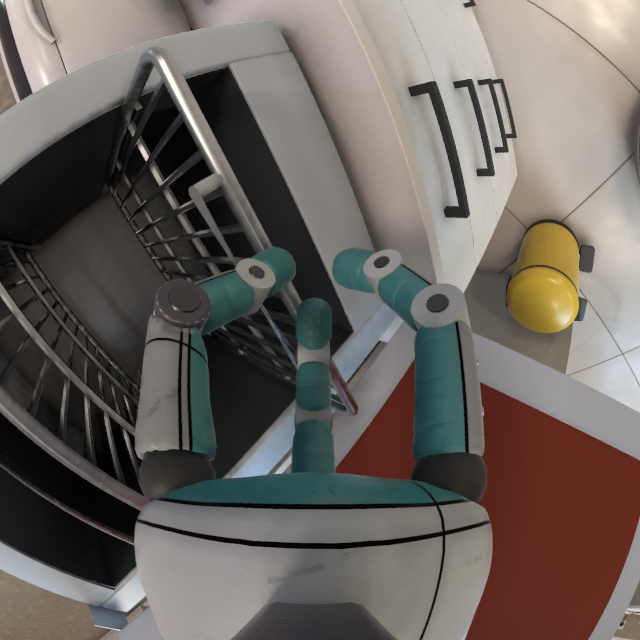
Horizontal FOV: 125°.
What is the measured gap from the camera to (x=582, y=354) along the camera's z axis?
0.852 meters

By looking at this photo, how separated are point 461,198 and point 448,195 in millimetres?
35

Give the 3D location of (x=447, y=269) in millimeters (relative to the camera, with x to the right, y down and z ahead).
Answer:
(151, -60, 321)

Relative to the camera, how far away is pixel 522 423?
6.97 inches

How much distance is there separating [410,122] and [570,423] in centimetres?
29.8

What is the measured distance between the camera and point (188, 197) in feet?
0.990

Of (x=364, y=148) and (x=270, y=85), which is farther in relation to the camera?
(x=364, y=148)

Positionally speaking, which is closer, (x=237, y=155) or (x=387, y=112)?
(x=387, y=112)

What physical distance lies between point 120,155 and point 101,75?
0.103m

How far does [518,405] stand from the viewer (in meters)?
0.187

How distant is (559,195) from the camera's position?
60.7cm

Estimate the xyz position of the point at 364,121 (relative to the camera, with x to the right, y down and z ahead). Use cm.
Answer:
(3.4, -15.1, 18.7)

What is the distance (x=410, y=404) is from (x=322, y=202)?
168 millimetres

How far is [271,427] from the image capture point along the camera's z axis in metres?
0.220

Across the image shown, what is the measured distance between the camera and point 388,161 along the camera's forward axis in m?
0.201

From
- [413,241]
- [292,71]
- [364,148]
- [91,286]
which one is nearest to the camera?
[292,71]

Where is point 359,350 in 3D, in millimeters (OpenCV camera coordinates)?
(37, 29, 275)

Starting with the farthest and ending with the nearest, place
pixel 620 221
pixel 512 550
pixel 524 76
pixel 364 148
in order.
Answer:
pixel 620 221 > pixel 524 76 > pixel 364 148 > pixel 512 550

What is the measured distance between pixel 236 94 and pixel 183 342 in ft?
0.594

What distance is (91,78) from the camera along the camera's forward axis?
81mm

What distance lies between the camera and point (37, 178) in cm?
10.0

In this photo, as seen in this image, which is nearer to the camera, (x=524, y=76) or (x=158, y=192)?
(x=158, y=192)

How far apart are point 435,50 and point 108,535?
65.5cm
